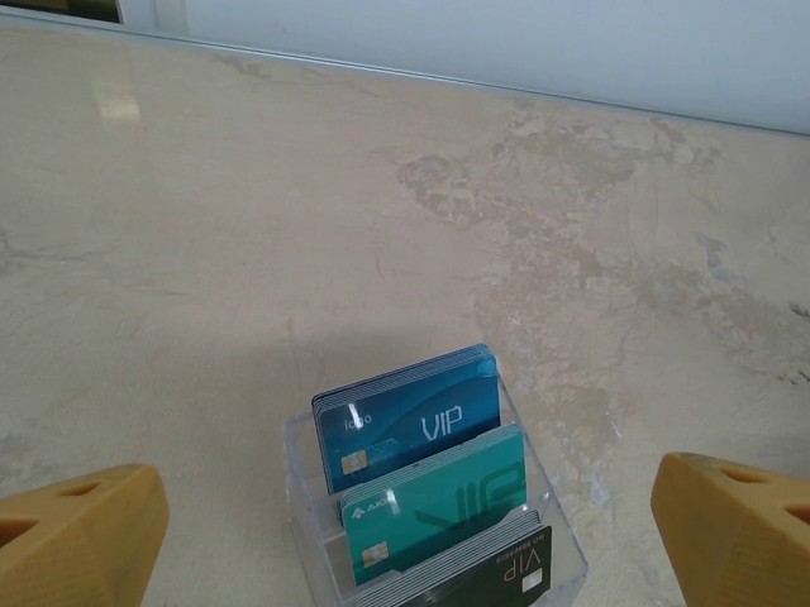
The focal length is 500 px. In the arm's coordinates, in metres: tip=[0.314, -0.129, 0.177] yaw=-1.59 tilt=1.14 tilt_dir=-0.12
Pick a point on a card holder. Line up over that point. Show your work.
Card holder: pixel (319, 534)
Where the gripper would land: (329, 582)
Offset right in the image: about -0.006 m
Offset up in the image: about 0.015 m
Image right, in the arm's axes = (cos(yaw), sin(yaw)) = (cos(-1.59), sin(-1.59)) = (-0.019, -1.000)
Image up, in the arm's axes = (-sin(yaw), cos(yaw)) = (1.000, -0.019)
Move = offset right * image right + offset up * image up = -0.006 * (-0.019, -1.000) + 0.015 * (1.000, -0.019) = (0.015, 0.006) m
Goal = tip + move = (0.314, -0.129) + (0.015, 0.006) = (0.329, -0.123) m
Length of the move = sqrt(0.015^2 + 0.006^2) = 0.016 m
Lined up already (within 0.02 m)? 0.016 < 0.02, so yes
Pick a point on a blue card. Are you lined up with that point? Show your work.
Blue card: pixel (381, 424)
Where the gripper would land: (329, 582)
Offset right in the image: about 0.014 m
Offset up in the image: about 0.057 m
Image right, in the arm's axes = (cos(yaw), sin(yaw)) = (cos(-1.59), sin(-1.59)) = (-0.019, -1.000)
Image up, in the arm's axes = (-sin(yaw), cos(yaw)) = (1.000, -0.019)
Move = offset right * image right + offset up * image up = 0.014 * (-0.019, -1.000) + 0.057 * (1.000, -0.019) = (0.057, -0.015) m
Goal = tip + move = (0.314, -0.129) + (0.057, -0.015) = (0.371, -0.144) m
Length of the move = sqrt(0.057^2 + (-0.015)^2) = 0.059 m
Lined up (within 0.02 m)? 0.059 >= 0.02, so no
